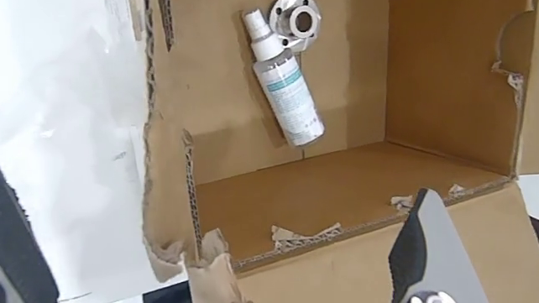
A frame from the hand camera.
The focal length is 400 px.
1. how long the spray bottle at <277, 67> is? Use cm. Number only.
12.9
2. What's the minimum gripper opening that fits around the spray bottle at <277, 67>? Use cm. Number only.
3.6
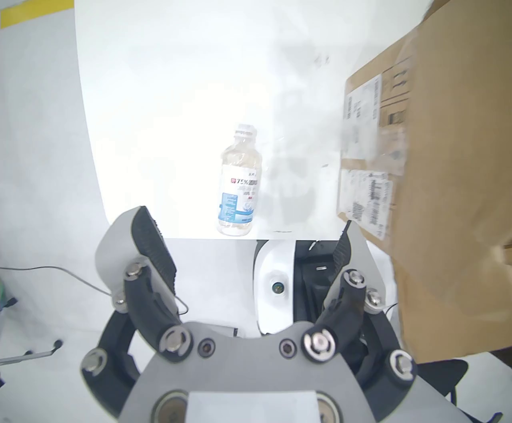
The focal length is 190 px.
3. how long the bottle is? Use cm. Number only.
18.0
4. What's the minimum gripper opening that fits around the white label at <239, 182>? Use cm. Number only.
5.7
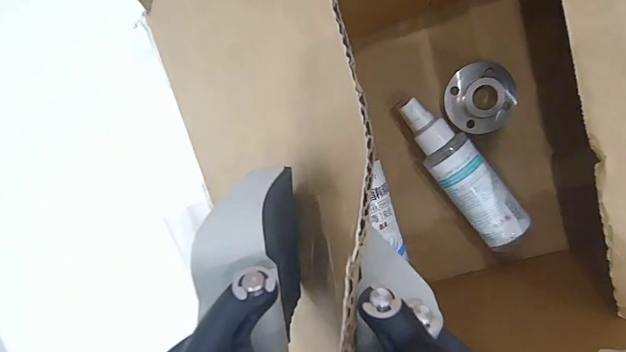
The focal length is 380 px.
5. What's the minimum gripper opening that fits around the round metal flange at <481, 98>? Use cm. Number only.
4.9
